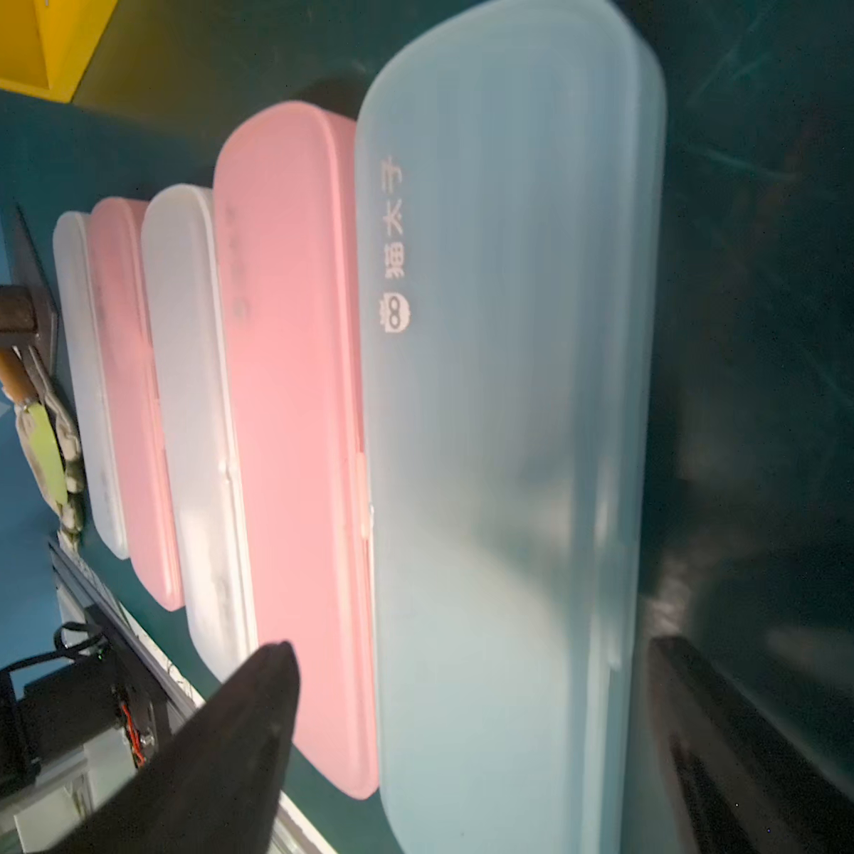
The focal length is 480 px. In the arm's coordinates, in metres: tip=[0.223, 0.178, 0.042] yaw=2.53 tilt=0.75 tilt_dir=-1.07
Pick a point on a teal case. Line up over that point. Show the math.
Teal case: at (508, 371)
Where the gripper would land: (516, 626)
Gap right in the image ≈ -0.002 m
Gap up in the image ≈ 0.055 m
Image right, in the arm's axes = (cos(yaw), sin(yaw)) = (cos(2.53), sin(2.53)) = (-0.819, 0.574)
Image up, in the arm's axes = (-sin(yaw), cos(yaw)) = (-0.574, -0.819)
Move = gap right × image right + gap up × image up = -0.002 × (-0.819, 0.574) + 0.055 × (-0.574, -0.819) = (-0.030, -0.046) m
Goal = tip + move = (0.223, 0.178) + (-0.030, -0.046) = (0.193, 0.132) m
Length of the move = √((-0.030)² + (-0.046)²) = 0.055 m
Lined up to begin with (within 0.02 m)? 0.055 ≥ 0.02, so no
